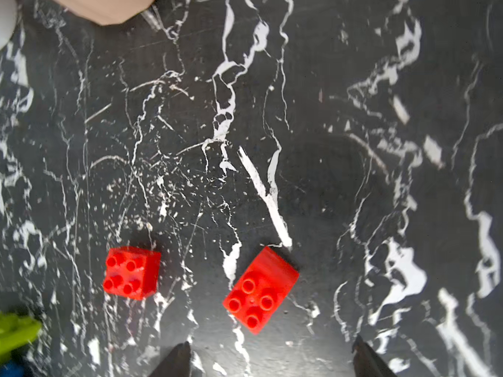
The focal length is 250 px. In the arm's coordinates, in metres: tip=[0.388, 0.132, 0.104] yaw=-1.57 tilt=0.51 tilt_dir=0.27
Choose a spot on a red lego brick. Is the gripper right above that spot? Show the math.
Red lego brick: at (264, 284)
Where the gripper would land: (292, 292)
Gap right in the image: about -0.017 m
Gap up in the image: about 0.010 m
Image right, in the arm's axes = (cos(yaw), sin(yaw)) = (cos(-1.57), sin(-1.57)) = (0.001, -1.000)
Image up, in the arm's axes = (-sin(yaw), cos(yaw)) = (1.000, 0.001)
Move = gap right * image right + gap up * image up = -0.017 * (0.001, -1.000) + 0.010 * (1.000, 0.001) = (0.010, 0.017) m
Goal = tip + move = (0.388, 0.132) + (0.010, 0.017) = (0.398, 0.149) m
Distance to move = sqrt(0.010^2 + 0.017^2) = 0.01972 m
Lined up (within 0.02 m)? 0.01972 < 0.02, so yes
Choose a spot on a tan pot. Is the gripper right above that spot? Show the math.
Tan pot: at (107, 8)
Where the gripper would land: (292, 292)
Gap right in the image: about -0.139 m
Gap up in the image: about 0.199 m
Image right, in the arm's axes = (cos(yaw), sin(yaw)) = (cos(-1.57), sin(-1.57)) = (0.001, -1.000)
Image up, in the arm's axes = (-sin(yaw), cos(yaw)) = (1.000, 0.001)
Move = gap right * image right + gap up * image up = -0.139 * (0.001, -1.000) + 0.199 * (1.000, 0.001) = (0.199, 0.139) m
Goal = tip + move = (0.388, 0.132) + (0.199, 0.139) = (0.587, 0.271) m
Distance to move = sqrt(0.199^2 + 0.139^2) = 0.243 m
Lined up (within 0.02 m)? 0.243 >= 0.02, so no
